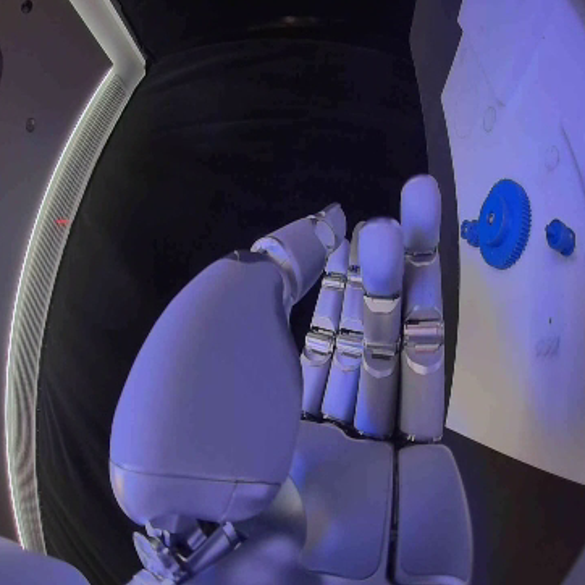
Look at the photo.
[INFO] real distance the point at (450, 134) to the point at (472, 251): 15.6cm.
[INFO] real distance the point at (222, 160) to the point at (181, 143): 26.4cm.
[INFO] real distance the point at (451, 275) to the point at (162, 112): 134.4cm.
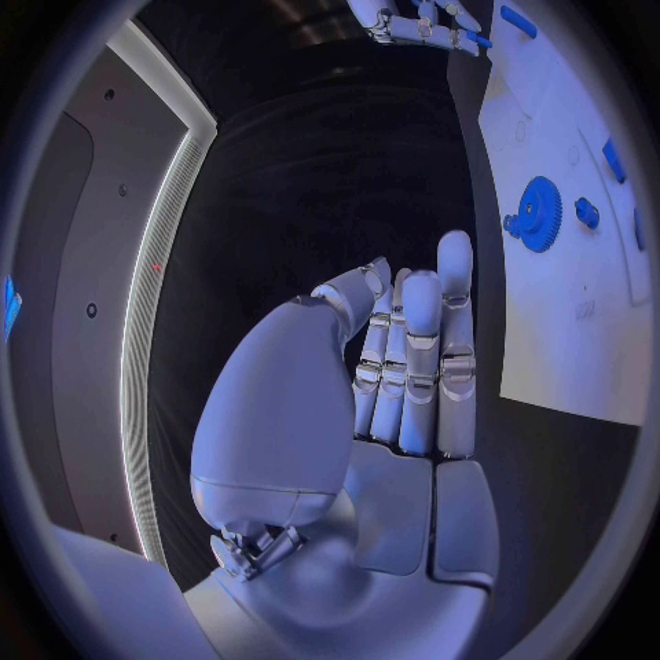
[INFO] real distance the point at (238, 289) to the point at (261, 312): 16.5cm.
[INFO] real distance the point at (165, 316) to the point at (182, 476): 76.0cm.
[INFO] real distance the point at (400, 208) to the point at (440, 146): 35.6cm.
